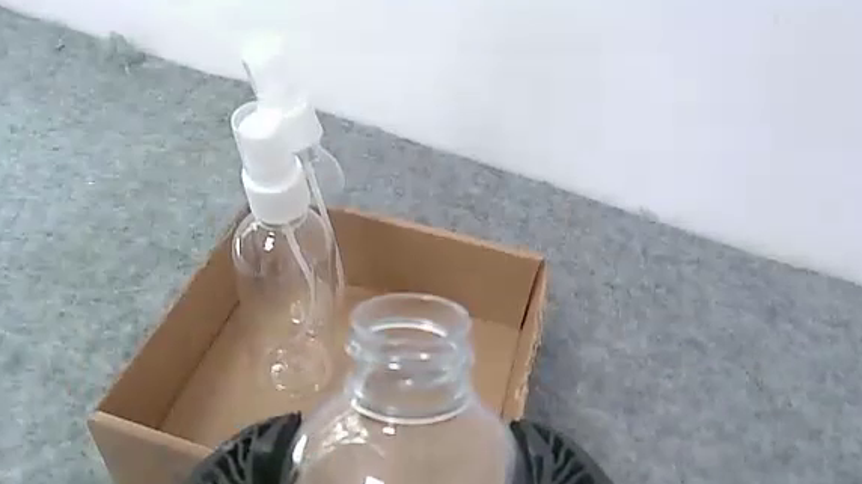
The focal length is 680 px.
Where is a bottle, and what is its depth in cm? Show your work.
Position in the image: (282, 246)
Edge pixels: (232, 251), (334, 247)
Span in the image = √((334 − 232)² + (251 − 247)²) = 102 px
True span ≈ 4.2 cm
Distance = focal length × true span ÷ span in the image = 680 × 4.2 ÷ 102 = 28.0 cm
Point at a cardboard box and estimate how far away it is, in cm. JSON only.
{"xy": [189, 392], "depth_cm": 32.9}
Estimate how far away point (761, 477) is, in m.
0.33
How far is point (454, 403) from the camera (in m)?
0.12
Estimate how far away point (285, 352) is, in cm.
34.7
